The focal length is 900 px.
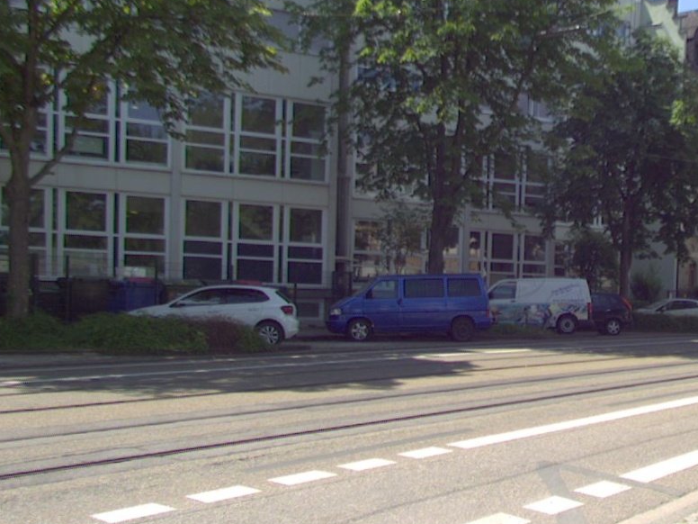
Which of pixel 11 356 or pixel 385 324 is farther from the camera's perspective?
pixel 385 324

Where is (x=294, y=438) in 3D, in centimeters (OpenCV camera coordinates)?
(-52, 170, 902)

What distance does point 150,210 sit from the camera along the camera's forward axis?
111 ft

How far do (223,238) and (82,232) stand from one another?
6.51 metres

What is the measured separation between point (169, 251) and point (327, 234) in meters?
5.57

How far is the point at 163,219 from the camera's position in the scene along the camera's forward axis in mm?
32024

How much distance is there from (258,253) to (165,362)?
1517 centimetres

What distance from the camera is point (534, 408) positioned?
38.6ft

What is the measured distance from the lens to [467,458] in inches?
310

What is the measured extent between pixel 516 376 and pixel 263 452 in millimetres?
9308

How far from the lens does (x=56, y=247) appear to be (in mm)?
35845

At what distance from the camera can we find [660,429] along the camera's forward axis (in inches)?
392

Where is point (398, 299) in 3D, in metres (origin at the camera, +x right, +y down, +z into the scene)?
(1.42, 1.03, 25.44)

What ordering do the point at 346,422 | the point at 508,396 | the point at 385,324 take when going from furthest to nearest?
the point at 385,324
the point at 508,396
the point at 346,422

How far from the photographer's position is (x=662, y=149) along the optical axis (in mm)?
33452

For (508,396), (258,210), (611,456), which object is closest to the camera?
(611,456)

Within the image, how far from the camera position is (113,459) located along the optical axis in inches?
303

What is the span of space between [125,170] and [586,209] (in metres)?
17.0

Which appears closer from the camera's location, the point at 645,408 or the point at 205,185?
the point at 645,408

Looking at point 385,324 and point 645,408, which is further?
point 385,324

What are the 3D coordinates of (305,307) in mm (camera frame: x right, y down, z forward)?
(-1515, 1649, 33763)

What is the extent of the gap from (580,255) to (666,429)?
35.7 meters

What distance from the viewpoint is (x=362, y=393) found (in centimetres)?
1298
